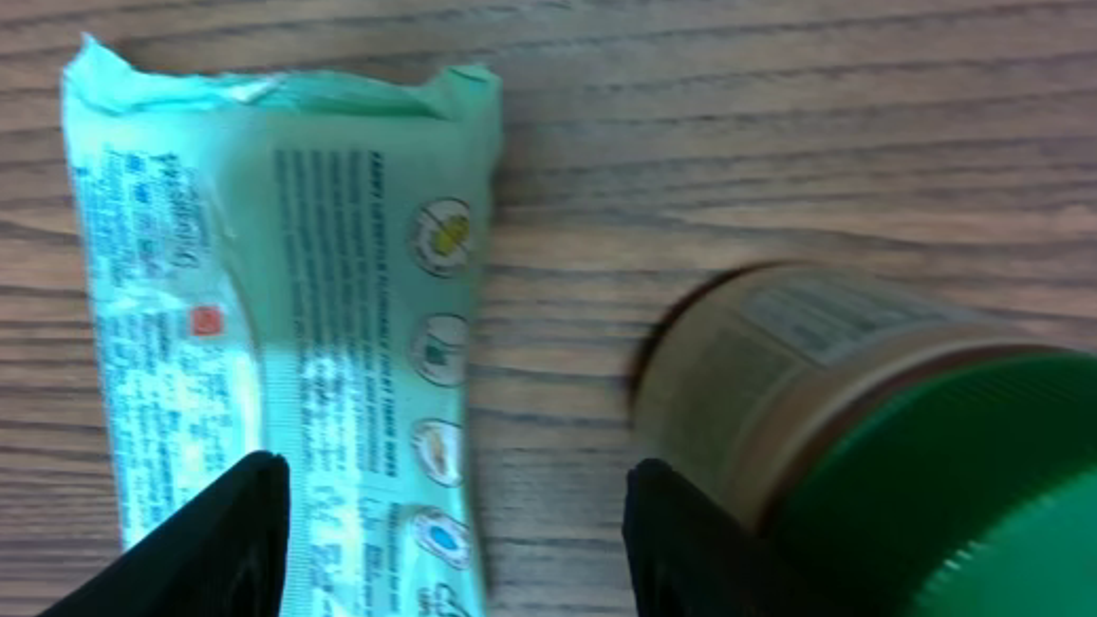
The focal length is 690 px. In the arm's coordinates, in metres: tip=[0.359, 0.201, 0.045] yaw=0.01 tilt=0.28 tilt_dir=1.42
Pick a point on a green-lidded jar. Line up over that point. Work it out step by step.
Green-lidded jar: pixel (893, 455)
Where the gripper would land: (456, 422)
Offset right in the image ≈ 0.044 m
Offset up in the image ≈ 0.016 m (measured in the arm's xy plane; from this camera angle, the point appears below the landing spot)
Image right, in the arm's axes = (cos(yaw), sin(yaw)) = (cos(0.01), sin(0.01)) = (1.000, 0.010)
Image up, in the arm's axes = (-sin(yaw), cos(yaw)) = (-0.010, 1.000)
Move = offset right × image right + offset up × image up = 0.044 × (1.000, 0.010) + 0.016 × (-0.010, 1.000) = (0.044, 0.016) m
New position = tip + move = (0.359, 0.201) + (0.044, 0.016) = (0.403, 0.217) m
Length of the move = √(0.044² + 0.016²) = 0.047 m
Already lined up (within 0.02 m)? 0.047 ≥ 0.02, so no
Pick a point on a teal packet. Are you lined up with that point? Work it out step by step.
Teal packet: pixel (280, 286)
Where the gripper would land: (456, 422)
Offset right in the image ≈ -0.029 m
Offset up in the image ≈ 0.024 m
Image right, in the arm's axes = (cos(yaw), sin(yaw)) = (cos(0.01), sin(0.01)) = (1.000, 0.010)
Image up, in the arm's axes = (-sin(yaw), cos(yaw)) = (-0.010, 1.000)
Move = offset right × image right + offset up × image up = -0.029 × (1.000, 0.010) + 0.024 × (-0.010, 1.000) = (-0.029, 0.024) m
New position = tip + move = (0.359, 0.201) + (-0.029, 0.024) = (0.330, 0.225) m
Length of the move = √((-0.029)² + 0.024²) = 0.038 m
Lined up (within 0.02 m)? 0.038 ≥ 0.02, so no
